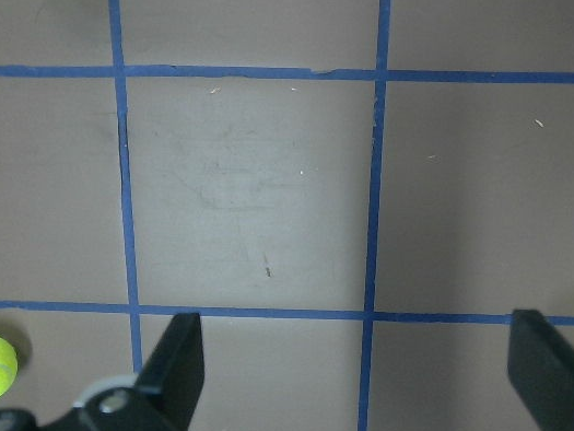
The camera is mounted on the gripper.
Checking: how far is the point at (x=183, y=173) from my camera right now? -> 0.50 meters or so.
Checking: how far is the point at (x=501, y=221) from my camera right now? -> 0.48 meters or so.
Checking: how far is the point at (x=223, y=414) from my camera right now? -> 0.56 meters or so.
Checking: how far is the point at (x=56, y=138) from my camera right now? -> 0.50 meters or so.
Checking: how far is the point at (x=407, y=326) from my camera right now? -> 0.52 meters or so.
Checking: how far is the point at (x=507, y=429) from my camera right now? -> 0.54 meters or so.
